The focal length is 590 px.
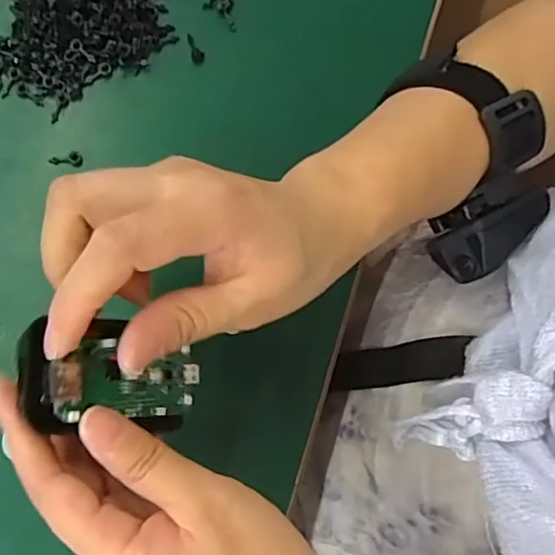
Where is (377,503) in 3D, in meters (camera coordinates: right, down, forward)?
(0.054, 0.126, 0.331)

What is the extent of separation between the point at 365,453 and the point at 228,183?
0.20m

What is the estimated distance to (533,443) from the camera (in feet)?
0.79

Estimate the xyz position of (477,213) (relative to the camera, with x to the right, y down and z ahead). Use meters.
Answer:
(0.097, -0.030, 0.318)

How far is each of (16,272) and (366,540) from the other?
0.804 feet

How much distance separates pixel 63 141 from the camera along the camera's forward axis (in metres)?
0.32

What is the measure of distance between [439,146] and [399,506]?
0.609 feet

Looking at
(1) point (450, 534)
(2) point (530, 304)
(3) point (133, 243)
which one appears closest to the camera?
(3) point (133, 243)

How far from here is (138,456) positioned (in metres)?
0.20

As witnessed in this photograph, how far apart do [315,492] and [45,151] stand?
254 millimetres

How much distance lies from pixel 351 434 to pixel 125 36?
0.26 m

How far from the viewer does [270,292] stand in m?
0.22

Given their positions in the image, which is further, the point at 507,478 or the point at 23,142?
the point at 23,142

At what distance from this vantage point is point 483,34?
0.32 metres

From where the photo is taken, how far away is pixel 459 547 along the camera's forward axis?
0.30m

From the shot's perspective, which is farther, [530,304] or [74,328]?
[530,304]

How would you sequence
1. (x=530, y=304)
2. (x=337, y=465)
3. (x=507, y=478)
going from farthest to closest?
(x=337, y=465) → (x=530, y=304) → (x=507, y=478)

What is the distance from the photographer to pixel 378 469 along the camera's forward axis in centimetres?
33.3

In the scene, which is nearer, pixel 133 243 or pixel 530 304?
pixel 133 243

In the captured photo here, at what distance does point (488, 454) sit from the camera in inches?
9.68

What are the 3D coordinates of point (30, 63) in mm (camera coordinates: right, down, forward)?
(-135, -116, 315)

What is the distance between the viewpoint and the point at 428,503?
0.32 m

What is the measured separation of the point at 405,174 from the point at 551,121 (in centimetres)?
10.8
